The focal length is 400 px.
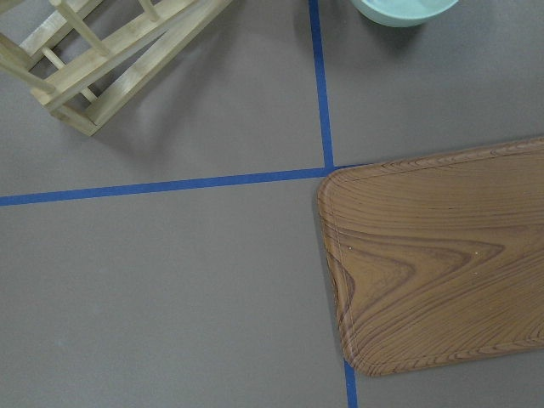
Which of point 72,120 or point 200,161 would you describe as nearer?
point 72,120

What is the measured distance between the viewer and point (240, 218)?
42.3 centimetres

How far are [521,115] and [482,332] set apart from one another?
236mm

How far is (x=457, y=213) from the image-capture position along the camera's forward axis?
16.13 inches

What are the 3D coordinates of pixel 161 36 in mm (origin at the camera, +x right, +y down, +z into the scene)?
(-119, -181, 423)

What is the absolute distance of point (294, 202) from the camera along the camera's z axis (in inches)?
16.66

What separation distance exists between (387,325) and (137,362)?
26.3 cm

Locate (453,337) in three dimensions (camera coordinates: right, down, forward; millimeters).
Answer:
(185, 135, 404)

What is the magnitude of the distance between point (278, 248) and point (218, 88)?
185 mm

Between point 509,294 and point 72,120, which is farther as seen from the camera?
point 509,294

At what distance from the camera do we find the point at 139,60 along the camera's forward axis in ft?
1.36

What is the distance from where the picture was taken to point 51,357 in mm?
416

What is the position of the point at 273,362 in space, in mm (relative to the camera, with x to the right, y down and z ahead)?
(1, 164, 414)

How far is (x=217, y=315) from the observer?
41.7cm

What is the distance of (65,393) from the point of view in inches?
16.28

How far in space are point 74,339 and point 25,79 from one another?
0.873ft

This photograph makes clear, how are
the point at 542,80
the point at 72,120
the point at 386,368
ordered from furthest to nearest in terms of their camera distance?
the point at 542,80 → the point at 386,368 → the point at 72,120

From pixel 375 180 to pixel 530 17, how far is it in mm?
255

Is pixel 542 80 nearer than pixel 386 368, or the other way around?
pixel 386 368

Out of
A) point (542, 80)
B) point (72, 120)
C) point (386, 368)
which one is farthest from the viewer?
point (542, 80)

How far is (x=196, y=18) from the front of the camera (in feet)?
1.36

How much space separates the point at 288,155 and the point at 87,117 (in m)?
0.21

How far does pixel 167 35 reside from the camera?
1.365 feet
